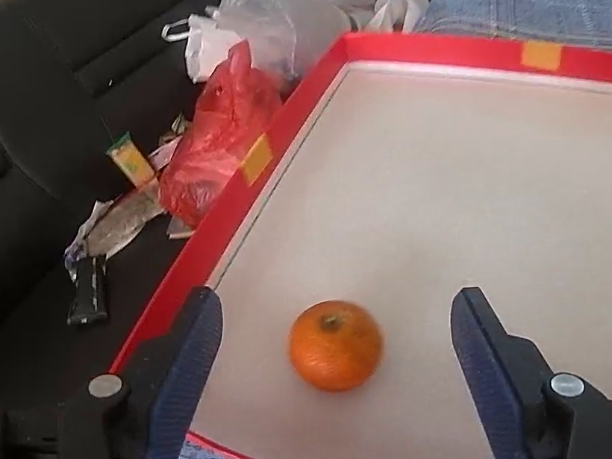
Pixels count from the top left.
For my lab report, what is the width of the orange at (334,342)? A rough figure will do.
0.03 m
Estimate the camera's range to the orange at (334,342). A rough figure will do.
0.13 m
